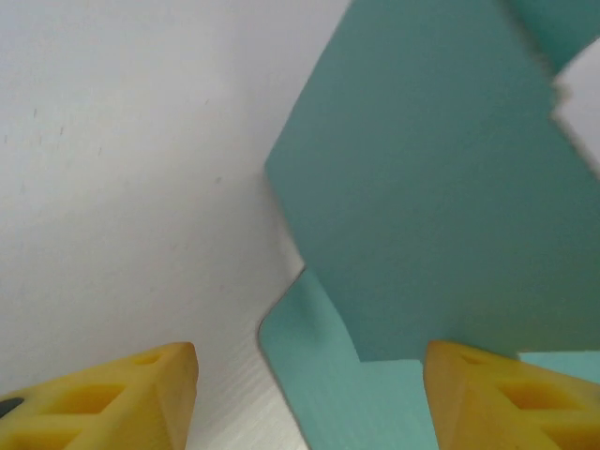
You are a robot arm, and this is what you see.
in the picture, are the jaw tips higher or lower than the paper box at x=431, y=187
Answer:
lower
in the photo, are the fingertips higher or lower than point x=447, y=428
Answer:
higher
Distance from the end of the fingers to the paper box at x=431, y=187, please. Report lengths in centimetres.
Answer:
5 cm
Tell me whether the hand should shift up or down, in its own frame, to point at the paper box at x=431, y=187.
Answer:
up
